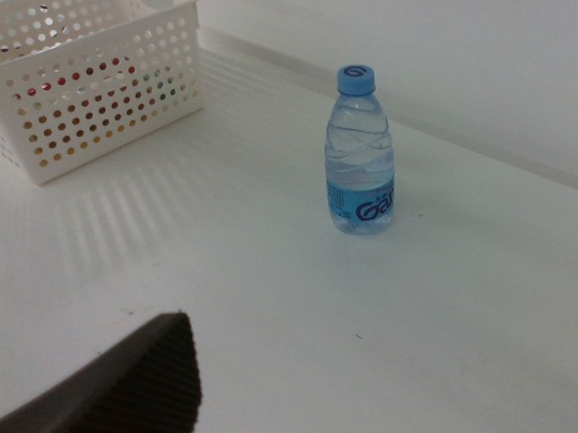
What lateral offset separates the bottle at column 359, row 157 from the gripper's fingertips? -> Left 25 millimeters.
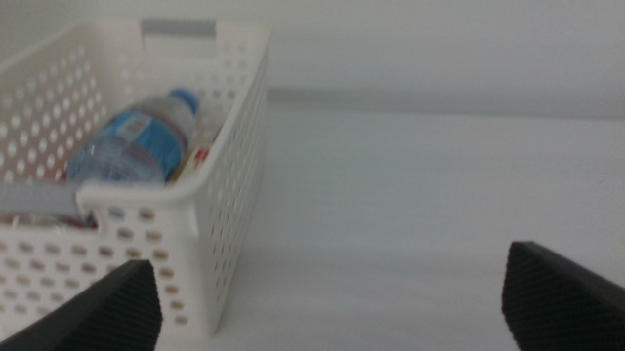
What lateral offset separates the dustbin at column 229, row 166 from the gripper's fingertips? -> Left 59 millimeters.
